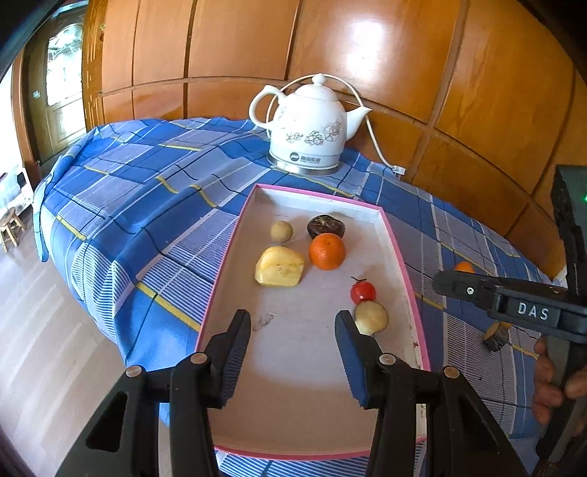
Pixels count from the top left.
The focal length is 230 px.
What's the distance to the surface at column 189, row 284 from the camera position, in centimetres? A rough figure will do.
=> Around 21 cm.
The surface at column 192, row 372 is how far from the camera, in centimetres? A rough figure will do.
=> Around 6 cm.
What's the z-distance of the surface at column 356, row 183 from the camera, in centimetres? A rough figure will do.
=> Around 41 cm.
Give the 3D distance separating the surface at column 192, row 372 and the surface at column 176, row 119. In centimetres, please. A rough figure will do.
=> Around 90 cm.
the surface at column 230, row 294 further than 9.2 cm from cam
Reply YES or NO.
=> YES.
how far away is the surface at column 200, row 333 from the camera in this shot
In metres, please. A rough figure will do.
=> Around 0.15 m.
